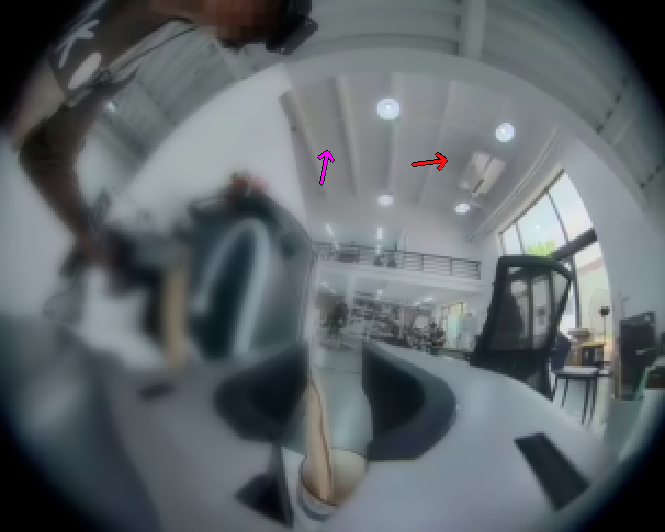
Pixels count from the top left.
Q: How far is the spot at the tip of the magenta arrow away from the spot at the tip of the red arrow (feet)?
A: 13.5ft
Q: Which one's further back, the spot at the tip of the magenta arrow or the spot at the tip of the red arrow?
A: The spot at the tip of the magenta arrow
